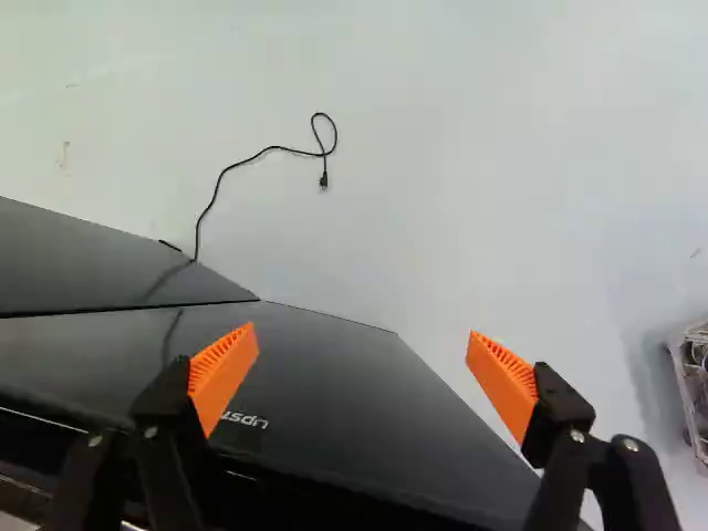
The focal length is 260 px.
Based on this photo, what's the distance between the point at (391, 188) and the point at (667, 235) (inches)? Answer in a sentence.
The estimated distance from the point at (667, 235) to the point at (391, 188) is 43in.
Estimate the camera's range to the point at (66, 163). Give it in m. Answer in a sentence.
Relative to the camera, the point at (66, 163) sits at a depth of 0.94m.
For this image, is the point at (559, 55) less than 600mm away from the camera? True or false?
False
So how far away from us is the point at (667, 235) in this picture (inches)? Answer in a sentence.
Along the camera's viewing axis, the point at (667, 235) is 39in out.
